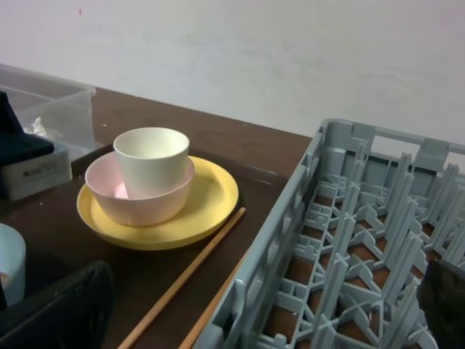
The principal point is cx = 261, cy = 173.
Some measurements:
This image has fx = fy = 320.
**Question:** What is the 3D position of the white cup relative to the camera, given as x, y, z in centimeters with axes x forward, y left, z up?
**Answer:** (35.5, 12.4, 2.8)

